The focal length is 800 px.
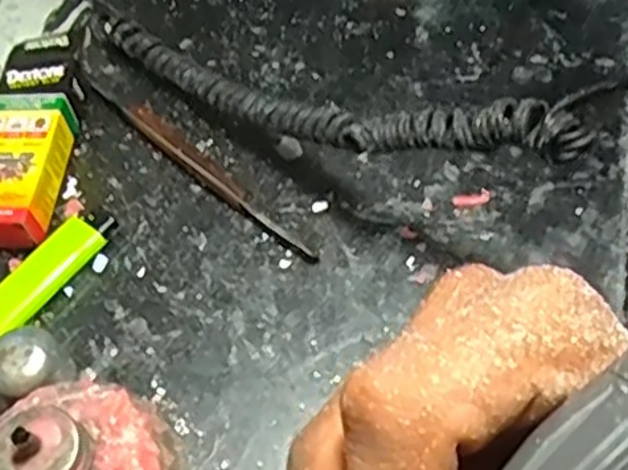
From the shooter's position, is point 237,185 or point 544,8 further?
point 544,8

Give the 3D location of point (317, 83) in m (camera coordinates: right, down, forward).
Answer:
(0.002, -0.080, 0.421)

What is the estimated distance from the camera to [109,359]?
1.134 feet

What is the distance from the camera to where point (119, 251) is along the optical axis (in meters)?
0.376

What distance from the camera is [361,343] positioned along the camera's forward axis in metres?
0.341

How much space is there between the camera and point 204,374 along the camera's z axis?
13.34 inches

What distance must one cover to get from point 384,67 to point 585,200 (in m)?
0.126

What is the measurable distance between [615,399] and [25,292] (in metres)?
0.284

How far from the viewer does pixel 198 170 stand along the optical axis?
1.264ft

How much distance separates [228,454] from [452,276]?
170 millimetres

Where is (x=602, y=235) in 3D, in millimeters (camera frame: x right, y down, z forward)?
(129, 0, 359)

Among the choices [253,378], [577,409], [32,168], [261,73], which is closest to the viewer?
[577,409]

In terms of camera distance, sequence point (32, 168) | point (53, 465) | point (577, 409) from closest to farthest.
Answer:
point (577, 409), point (53, 465), point (32, 168)

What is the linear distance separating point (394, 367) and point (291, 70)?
310 millimetres

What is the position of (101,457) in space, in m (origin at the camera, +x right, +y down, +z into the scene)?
(-0.071, 0.074, 0.268)

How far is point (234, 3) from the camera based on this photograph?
45.7 cm

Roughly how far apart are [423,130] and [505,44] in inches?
6.21

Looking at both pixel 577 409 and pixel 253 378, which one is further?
pixel 253 378

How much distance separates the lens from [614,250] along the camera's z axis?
1.169 ft

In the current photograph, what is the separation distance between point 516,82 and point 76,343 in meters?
0.250

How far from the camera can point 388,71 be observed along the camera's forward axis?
1.379ft

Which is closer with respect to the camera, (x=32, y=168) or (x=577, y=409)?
(x=577, y=409)

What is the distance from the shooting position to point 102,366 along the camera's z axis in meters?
0.344
